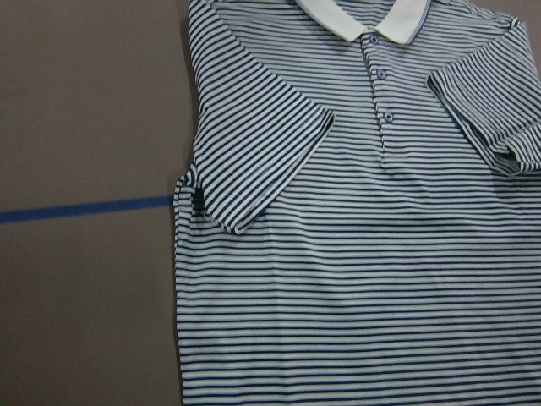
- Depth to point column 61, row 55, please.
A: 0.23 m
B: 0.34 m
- B
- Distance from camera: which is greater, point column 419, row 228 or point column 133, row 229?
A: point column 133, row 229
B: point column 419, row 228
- B
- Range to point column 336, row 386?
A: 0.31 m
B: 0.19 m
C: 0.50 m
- A
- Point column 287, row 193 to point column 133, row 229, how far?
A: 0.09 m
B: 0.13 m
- B
